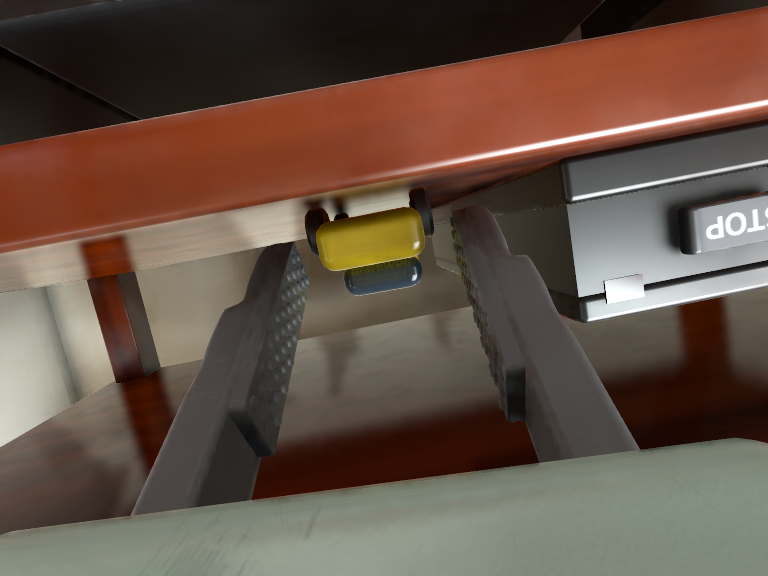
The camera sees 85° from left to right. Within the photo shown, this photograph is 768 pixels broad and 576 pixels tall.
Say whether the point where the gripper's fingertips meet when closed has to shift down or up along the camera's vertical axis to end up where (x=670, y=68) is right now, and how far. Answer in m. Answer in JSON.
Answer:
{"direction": "up", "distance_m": 0.025}

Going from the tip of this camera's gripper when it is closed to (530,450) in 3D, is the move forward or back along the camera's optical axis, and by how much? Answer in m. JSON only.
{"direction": "forward", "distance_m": 0.066}

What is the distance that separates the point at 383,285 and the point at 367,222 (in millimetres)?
25

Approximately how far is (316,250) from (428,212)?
3.2 cm

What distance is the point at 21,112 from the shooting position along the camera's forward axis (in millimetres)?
226

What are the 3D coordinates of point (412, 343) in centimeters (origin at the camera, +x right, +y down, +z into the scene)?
(2.9, 5.6, 42.0)

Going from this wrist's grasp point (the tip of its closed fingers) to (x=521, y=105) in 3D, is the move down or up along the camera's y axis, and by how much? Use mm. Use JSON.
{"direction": "up", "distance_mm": 18}

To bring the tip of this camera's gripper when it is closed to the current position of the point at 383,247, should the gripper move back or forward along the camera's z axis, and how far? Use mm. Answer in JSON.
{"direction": "back", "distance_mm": 29}

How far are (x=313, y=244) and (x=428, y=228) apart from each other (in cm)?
3.1

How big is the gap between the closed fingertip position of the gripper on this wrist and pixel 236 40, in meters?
0.112

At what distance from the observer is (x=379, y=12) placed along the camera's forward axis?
17.4 centimetres

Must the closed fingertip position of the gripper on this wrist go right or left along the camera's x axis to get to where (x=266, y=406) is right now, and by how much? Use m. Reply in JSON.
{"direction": "left", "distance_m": 0.021}

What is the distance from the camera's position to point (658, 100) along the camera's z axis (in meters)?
0.083

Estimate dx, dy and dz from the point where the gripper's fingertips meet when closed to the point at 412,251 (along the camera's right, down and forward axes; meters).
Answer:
(0.010, 0.009, -0.029)

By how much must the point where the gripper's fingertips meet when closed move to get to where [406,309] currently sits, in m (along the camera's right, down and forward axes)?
(0.039, 0.053, 0.543)

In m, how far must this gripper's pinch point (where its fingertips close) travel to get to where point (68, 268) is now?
0.140

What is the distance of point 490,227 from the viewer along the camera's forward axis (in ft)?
0.345

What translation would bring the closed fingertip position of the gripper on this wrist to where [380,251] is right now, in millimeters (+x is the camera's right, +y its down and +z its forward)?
(2, 9, -29)

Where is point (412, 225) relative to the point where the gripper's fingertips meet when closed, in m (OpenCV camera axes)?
(0.010, 0.003, -0.030)

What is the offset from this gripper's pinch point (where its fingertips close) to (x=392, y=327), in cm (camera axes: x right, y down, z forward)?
(1.3, 6.6, 37.2)
